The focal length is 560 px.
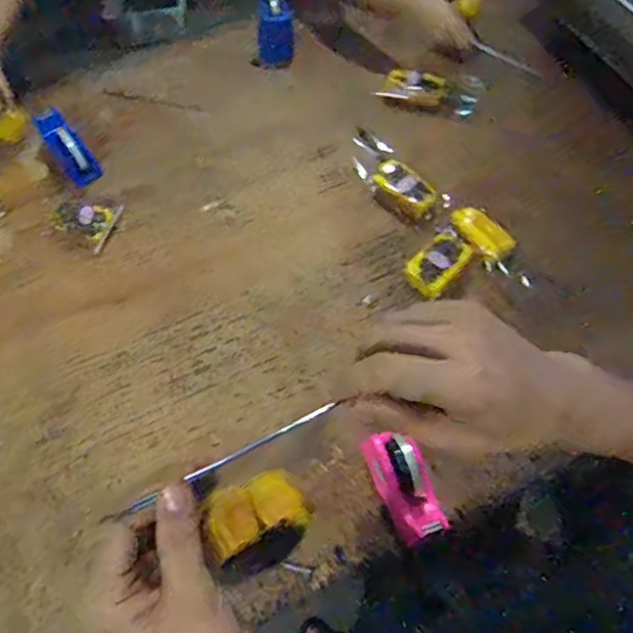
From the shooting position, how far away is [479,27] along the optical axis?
1185 mm

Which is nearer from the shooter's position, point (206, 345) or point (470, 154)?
point (206, 345)

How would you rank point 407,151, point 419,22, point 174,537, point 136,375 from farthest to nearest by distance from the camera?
1. point 407,151
2. point 419,22
3. point 136,375
4. point 174,537

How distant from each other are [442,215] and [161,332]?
0.57m

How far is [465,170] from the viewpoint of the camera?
50.76 inches

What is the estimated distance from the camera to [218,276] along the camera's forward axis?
107.4 centimetres

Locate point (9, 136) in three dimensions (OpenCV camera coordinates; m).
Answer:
(-0.619, -0.364, 1.052)

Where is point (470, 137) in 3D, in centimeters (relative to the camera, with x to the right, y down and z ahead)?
(33.0, -39.1, 123.2)

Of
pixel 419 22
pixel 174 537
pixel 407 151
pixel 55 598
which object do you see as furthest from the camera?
pixel 407 151

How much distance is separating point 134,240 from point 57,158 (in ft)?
0.82

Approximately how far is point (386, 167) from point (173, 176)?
45.9cm

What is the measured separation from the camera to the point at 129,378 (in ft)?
3.23

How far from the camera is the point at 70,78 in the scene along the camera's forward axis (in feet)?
3.70

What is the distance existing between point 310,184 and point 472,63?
42.0 centimetres

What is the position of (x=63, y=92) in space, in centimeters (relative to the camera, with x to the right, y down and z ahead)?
(-53.9, -47.8, 111.7)

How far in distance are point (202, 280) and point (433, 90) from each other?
643 mm

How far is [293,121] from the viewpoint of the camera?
123.8cm

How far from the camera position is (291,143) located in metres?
1.23

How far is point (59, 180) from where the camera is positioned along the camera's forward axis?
108.9 cm

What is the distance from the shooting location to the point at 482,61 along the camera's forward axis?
3.799 ft

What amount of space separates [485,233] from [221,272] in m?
0.50

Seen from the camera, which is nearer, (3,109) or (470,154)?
(3,109)
